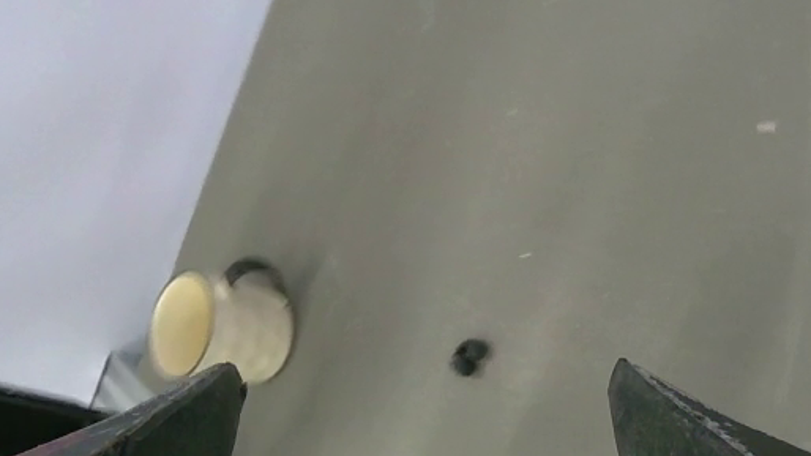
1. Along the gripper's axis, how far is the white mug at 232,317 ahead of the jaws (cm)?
21.5 cm
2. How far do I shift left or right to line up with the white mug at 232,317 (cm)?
15.9 cm left
